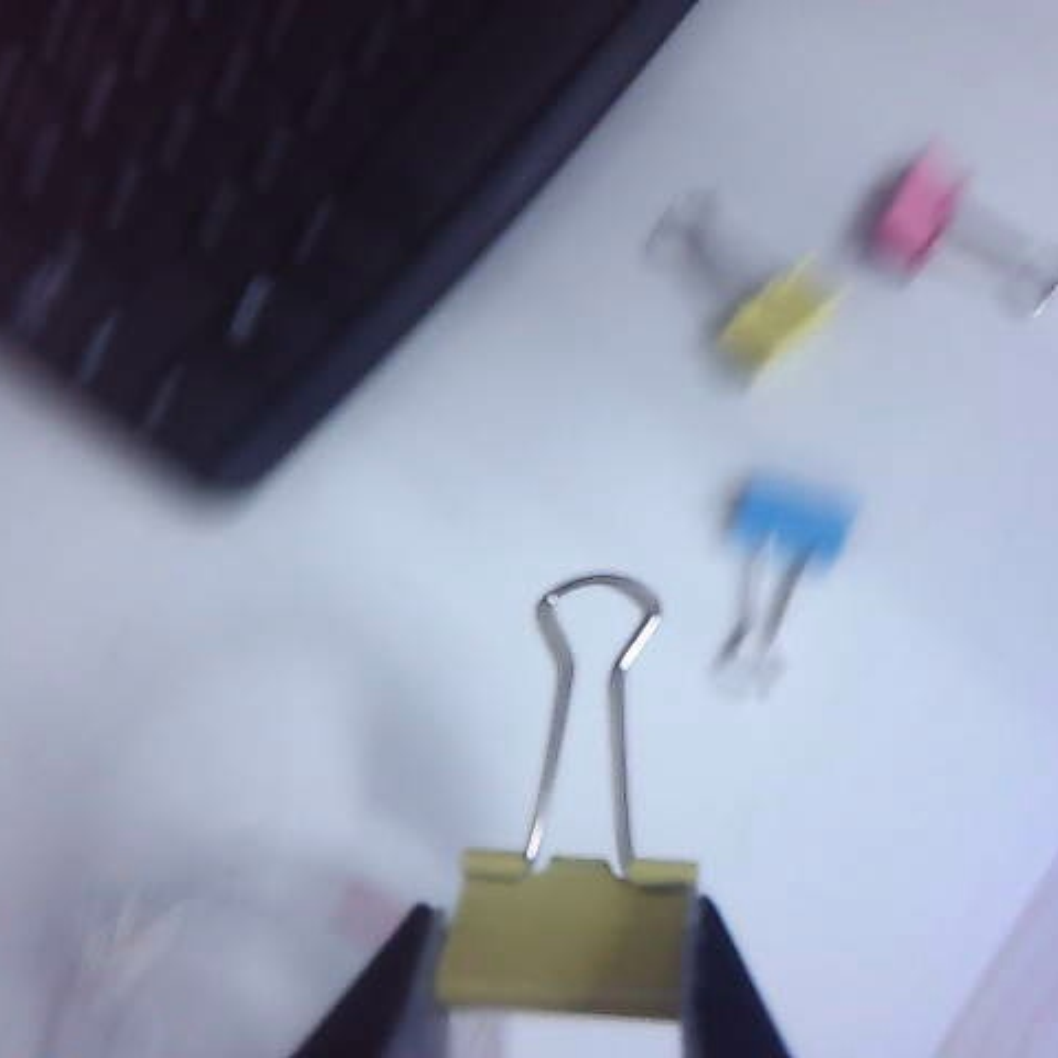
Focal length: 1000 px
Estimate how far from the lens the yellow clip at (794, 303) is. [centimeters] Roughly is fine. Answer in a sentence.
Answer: The distance between the camera and the yellow clip at (794, 303) comes out to 24cm.
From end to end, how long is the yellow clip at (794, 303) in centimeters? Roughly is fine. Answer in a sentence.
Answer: Based on the photo, the length of the yellow clip at (794, 303) is estimated at 3cm.
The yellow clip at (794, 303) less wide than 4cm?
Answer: yep
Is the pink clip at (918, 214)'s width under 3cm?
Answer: yep
